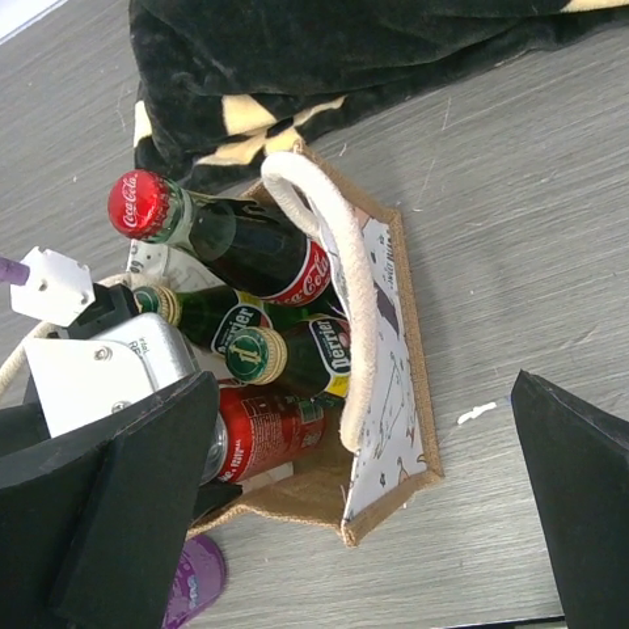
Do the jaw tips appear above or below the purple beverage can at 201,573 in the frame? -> Above
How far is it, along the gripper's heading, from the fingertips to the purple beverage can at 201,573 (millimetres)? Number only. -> 29
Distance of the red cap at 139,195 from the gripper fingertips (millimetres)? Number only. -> 120
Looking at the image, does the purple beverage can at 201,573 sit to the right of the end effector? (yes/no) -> No
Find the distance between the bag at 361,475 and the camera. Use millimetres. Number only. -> 261
